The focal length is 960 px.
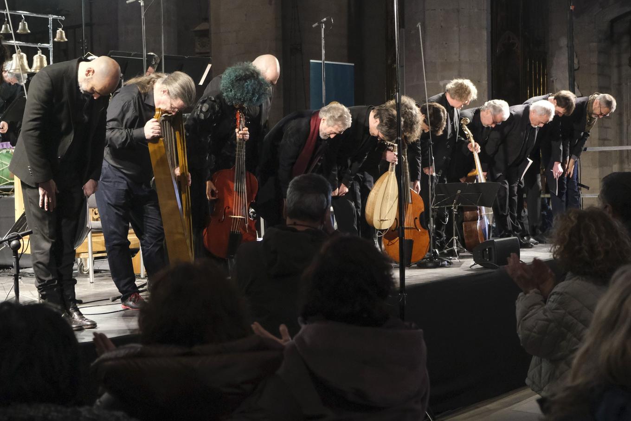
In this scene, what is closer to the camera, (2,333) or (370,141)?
(2,333)

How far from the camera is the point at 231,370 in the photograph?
2.28 m

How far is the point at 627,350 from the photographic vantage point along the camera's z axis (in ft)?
5.84

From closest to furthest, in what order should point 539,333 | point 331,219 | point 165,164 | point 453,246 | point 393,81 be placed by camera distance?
point 539,333 < point 165,164 < point 331,219 < point 453,246 < point 393,81

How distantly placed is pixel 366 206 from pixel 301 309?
506 cm

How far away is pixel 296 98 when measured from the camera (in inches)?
655

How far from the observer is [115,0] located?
65.5 ft

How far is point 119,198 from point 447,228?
409 centimetres

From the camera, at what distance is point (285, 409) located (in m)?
2.40

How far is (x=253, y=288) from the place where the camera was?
3928mm

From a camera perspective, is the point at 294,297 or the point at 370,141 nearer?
the point at 294,297

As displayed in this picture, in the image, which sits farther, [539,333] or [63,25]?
[63,25]

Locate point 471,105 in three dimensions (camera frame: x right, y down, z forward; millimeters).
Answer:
(1861, -1256, 11501)

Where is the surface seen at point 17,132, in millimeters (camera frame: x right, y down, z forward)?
(-3512, -919, 11140)

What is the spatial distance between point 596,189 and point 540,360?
47.6 ft

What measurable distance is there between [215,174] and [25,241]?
3423 mm

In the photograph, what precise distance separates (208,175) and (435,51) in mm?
6366

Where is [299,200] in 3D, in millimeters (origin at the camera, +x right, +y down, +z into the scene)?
(-68, -40, 3901)

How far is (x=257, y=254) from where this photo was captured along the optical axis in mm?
3880

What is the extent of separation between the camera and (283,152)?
6.69m

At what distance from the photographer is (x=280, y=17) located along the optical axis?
14.9 meters

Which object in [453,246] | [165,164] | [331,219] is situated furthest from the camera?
[453,246]

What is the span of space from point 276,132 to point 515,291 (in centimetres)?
201
